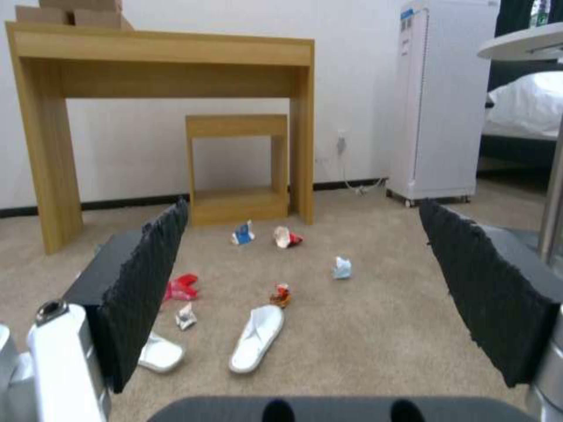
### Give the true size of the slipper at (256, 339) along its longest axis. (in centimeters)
23.0 centimetres

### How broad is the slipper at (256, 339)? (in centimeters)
9.2 centimetres

